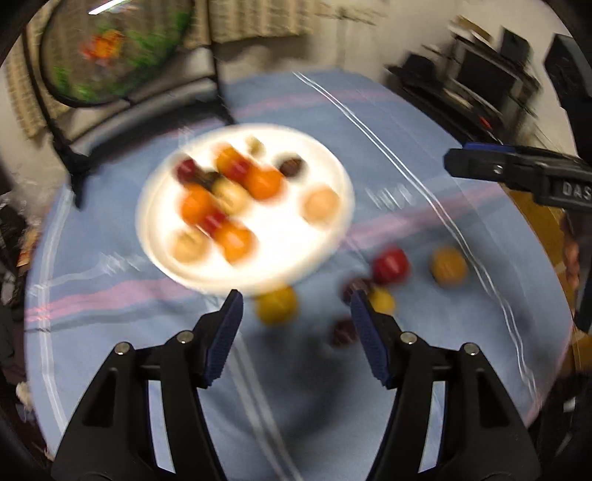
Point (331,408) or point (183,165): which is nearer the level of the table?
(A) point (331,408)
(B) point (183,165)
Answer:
A
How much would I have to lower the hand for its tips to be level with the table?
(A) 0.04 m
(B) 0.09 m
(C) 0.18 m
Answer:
B
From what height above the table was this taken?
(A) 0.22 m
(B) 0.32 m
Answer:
A
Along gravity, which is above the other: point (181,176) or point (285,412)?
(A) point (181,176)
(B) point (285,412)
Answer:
A
